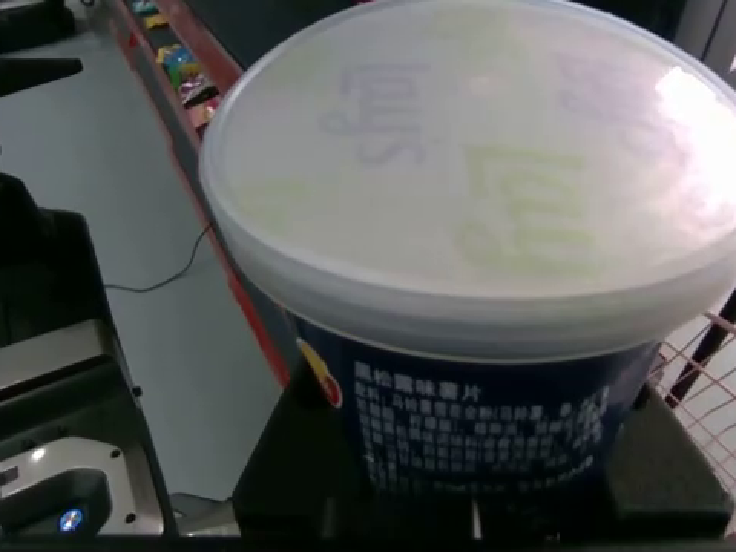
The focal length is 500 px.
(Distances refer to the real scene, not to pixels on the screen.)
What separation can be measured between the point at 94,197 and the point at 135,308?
0.583m

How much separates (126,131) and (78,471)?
6.649ft

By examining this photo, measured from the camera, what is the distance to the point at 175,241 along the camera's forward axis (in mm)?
1659

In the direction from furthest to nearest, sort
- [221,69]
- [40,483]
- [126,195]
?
1. [126,195]
2. [221,69]
3. [40,483]

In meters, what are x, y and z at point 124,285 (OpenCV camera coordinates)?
(-0.728, 0.031, 1.574)

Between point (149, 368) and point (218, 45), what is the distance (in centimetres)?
104.0

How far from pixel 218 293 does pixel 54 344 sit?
1.069 m

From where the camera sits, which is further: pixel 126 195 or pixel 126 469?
pixel 126 195

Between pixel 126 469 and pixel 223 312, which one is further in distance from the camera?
pixel 223 312

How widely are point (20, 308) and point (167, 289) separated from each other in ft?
3.671

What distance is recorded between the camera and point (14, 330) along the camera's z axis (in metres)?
0.488

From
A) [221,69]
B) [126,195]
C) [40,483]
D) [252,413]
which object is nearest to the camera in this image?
[40,483]

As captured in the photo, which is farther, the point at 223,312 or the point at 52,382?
the point at 223,312

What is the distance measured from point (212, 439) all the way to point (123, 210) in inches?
37.79

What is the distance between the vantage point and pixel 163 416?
1308mm

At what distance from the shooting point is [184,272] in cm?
161.5

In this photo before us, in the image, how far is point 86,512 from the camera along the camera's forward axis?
41.4cm

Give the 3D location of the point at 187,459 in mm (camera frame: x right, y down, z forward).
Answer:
(-421, 432, 1217)

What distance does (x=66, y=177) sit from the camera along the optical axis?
6.557 ft

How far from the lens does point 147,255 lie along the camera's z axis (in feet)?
5.381

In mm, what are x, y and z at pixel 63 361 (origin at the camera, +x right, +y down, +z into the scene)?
(-267, 75, 464)

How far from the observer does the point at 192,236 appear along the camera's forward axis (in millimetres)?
1655

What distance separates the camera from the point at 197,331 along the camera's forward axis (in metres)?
1.455
